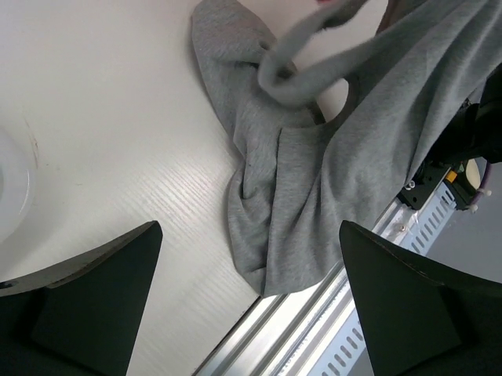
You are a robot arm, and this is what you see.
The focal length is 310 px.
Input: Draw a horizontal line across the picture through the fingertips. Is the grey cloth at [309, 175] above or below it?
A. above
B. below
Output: A
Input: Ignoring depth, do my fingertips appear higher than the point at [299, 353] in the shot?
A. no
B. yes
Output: B
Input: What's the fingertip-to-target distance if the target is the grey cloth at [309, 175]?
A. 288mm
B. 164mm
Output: B
